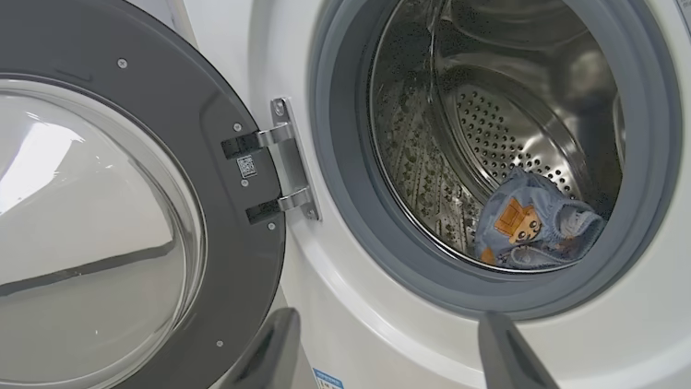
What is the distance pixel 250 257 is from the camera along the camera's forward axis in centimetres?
49.8

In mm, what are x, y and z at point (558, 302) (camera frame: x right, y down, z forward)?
(179, 91, 364)

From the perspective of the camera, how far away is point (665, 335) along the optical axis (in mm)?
309

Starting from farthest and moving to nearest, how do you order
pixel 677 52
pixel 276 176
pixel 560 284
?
pixel 276 176, pixel 560 284, pixel 677 52

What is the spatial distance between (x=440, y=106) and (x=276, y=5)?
1.065 feet

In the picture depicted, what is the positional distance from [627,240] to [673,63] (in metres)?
0.119

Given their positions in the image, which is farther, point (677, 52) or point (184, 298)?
point (184, 298)

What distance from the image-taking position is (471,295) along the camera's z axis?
0.434 meters

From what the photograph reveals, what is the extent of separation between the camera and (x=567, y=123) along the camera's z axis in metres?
0.607

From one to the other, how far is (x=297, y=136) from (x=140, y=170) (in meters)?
0.153

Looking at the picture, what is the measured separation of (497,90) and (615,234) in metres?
0.373

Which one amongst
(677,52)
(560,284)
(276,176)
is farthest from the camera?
(276,176)

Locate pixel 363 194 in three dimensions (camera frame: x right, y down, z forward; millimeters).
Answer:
(20, 0, 490)

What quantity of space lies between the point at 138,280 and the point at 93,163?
0.391ft

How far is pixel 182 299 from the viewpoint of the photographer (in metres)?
0.475

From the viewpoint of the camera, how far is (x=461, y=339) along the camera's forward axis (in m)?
0.451

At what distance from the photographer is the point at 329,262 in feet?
1.777

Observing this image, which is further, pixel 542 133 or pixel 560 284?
pixel 542 133

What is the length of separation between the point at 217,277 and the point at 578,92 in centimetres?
50.5

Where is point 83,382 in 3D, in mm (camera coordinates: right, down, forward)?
(-265, 190, 456)

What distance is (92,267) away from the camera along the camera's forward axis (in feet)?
1.415

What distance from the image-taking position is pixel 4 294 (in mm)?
401
